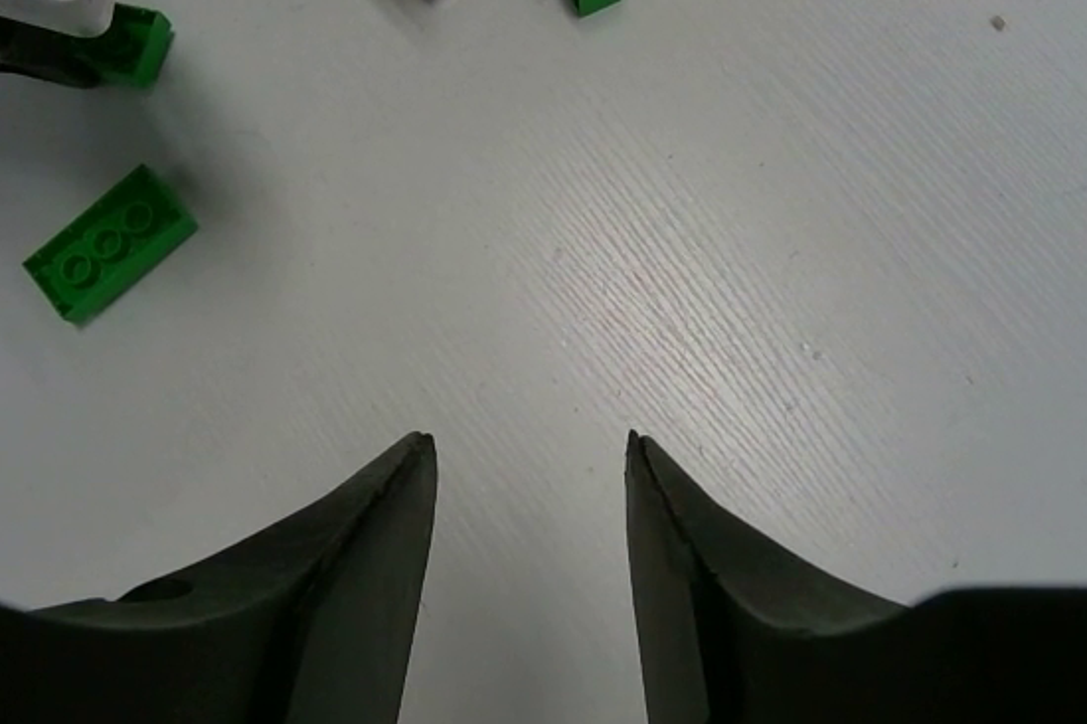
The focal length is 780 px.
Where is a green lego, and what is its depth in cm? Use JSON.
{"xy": [119, 238], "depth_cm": 31.2}
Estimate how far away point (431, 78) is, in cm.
32.5
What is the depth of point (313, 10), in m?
0.334
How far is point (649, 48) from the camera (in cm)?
32.2
